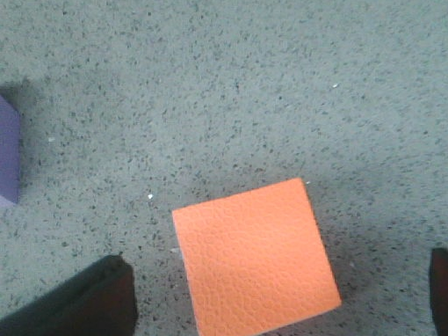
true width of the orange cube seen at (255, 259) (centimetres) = 6.0
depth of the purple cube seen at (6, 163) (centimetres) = 23.8
